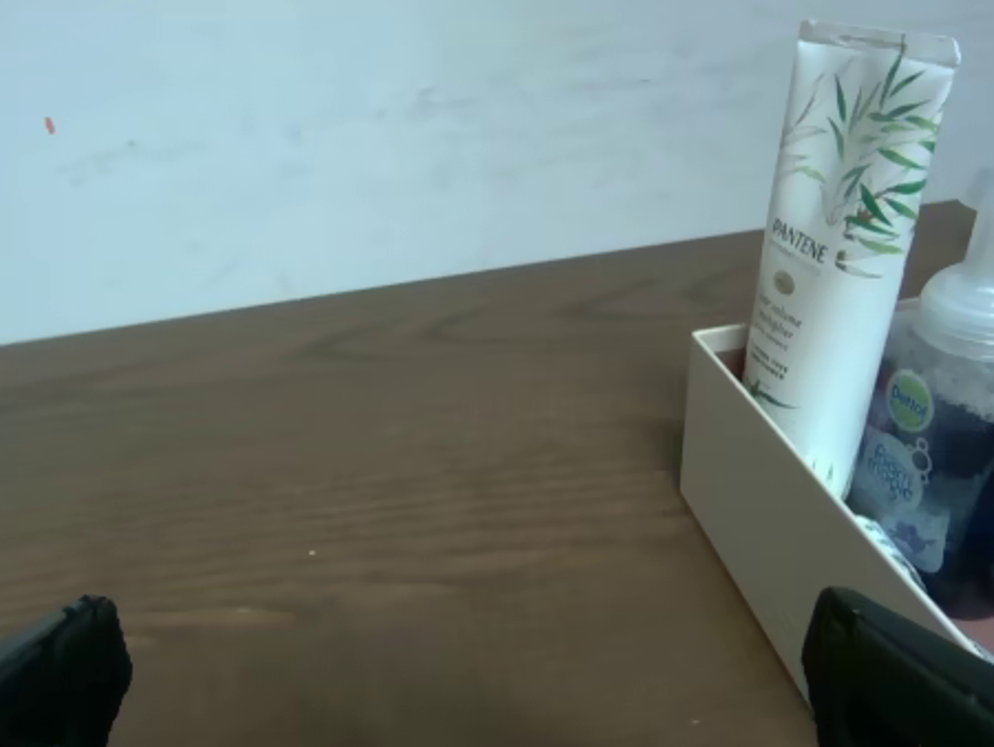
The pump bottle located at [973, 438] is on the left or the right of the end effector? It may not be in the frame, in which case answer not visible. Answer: right
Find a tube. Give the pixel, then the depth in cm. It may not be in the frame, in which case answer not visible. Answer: [840, 239], 23.8 centimeters
